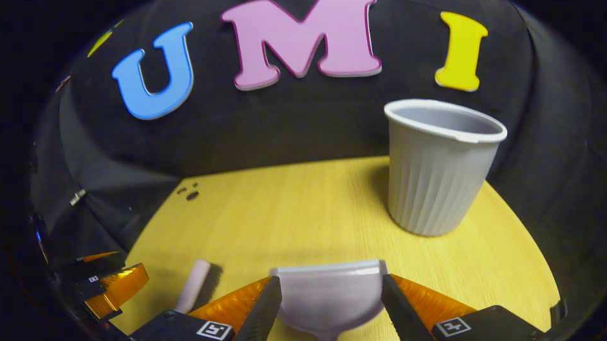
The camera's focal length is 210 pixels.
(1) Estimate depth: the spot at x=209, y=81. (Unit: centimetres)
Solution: 43 cm
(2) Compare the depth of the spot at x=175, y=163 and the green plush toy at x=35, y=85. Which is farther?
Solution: not in this picture
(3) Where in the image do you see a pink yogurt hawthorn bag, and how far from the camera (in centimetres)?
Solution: not in frame
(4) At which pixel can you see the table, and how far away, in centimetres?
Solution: x=302, y=215, 50 cm
